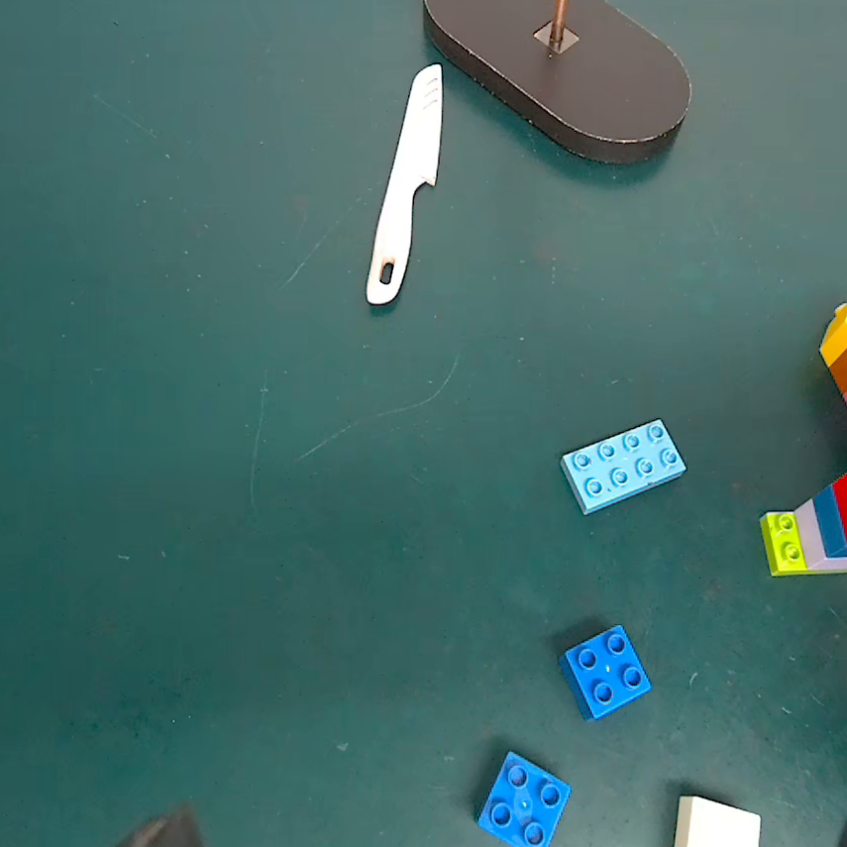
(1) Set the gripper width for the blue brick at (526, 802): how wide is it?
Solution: 0.032 m.
